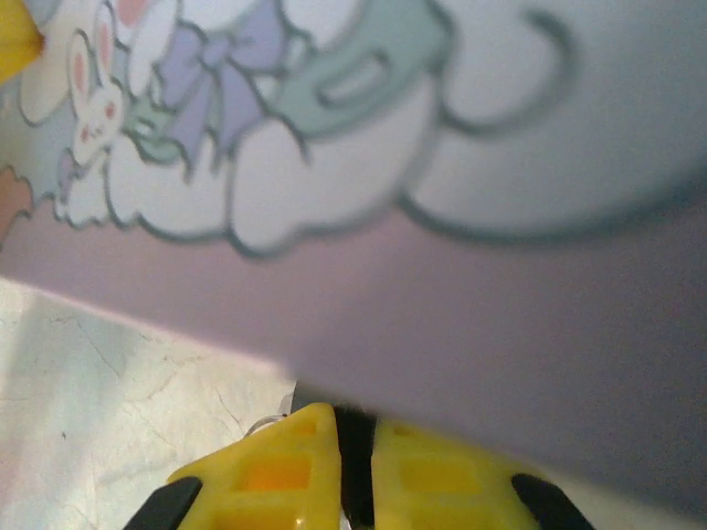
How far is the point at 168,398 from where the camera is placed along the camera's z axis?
0.552ft

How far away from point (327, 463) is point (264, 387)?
7.3 centimetres

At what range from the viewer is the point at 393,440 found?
0.07 metres

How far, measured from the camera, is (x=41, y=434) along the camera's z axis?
238 mm

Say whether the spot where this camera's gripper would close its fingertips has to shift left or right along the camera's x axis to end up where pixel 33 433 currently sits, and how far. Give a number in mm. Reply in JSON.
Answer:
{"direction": "left", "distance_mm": 181}

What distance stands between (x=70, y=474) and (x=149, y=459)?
0.244 feet

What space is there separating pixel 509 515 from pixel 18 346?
322 mm

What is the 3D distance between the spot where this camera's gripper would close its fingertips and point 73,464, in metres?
0.19

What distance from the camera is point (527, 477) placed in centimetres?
6.3

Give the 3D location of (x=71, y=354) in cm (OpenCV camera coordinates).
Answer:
(-14.6, 4.7, 22.6)

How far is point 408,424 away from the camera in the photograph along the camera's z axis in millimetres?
78

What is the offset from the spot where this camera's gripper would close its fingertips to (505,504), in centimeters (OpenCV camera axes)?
(2.0, -0.3, -3.5)

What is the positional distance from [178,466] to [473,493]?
13.4 centimetres

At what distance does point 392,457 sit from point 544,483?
0.073 feet

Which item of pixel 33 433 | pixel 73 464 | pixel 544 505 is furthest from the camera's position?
pixel 33 433

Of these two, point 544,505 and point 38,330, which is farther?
point 38,330

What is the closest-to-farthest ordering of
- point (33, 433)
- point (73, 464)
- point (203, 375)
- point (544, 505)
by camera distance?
1. point (544, 505)
2. point (203, 375)
3. point (73, 464)
4. point (33, 433)

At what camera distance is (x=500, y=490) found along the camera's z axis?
0.06 meters

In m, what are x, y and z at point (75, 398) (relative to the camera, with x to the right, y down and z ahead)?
(-0.138, 0.067, 0.218)

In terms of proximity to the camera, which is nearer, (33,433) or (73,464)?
(73,464)

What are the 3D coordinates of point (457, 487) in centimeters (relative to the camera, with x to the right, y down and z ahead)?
(1.6, 3.3, 6.4)

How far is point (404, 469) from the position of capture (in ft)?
0.22

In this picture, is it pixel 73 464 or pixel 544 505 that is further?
pixel 73 464

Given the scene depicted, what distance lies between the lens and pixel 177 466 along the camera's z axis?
0.16m

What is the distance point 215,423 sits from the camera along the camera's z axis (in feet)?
0.49

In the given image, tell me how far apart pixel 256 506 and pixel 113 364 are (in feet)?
0.56

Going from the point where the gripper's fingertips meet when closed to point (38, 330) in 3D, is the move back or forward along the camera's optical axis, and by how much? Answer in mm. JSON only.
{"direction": "forward", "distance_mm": 166}
